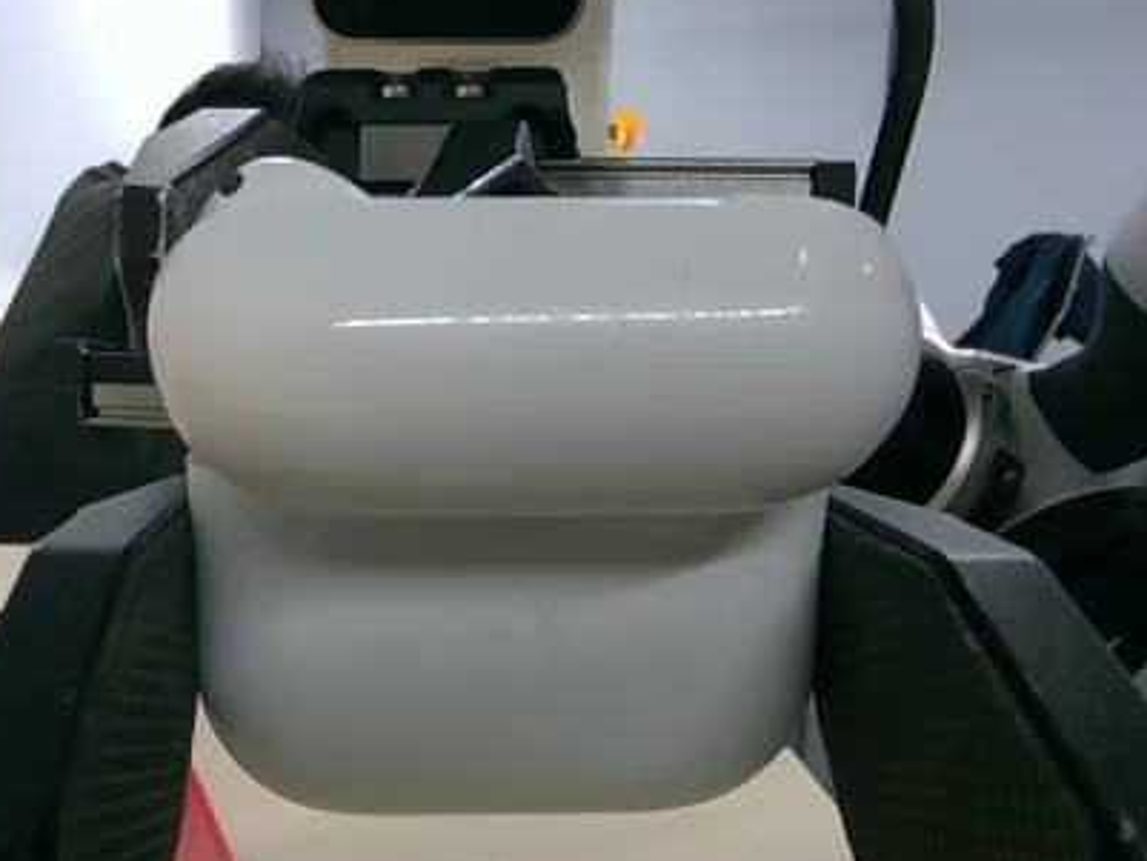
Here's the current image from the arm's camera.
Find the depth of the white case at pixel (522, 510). 8.1 centimeters.
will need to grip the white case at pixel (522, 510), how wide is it 4.9 centimeters.
